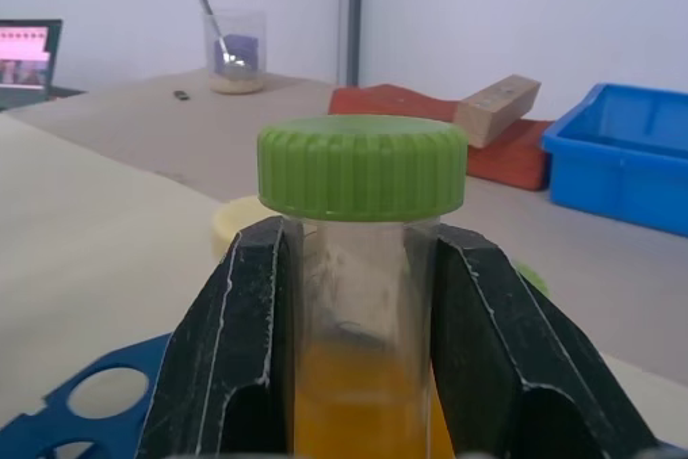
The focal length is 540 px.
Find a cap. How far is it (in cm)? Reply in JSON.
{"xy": [358, 167], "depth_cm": 7.1}
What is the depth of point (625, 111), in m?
0.574
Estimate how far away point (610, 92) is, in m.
0.580
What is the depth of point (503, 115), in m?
0.478
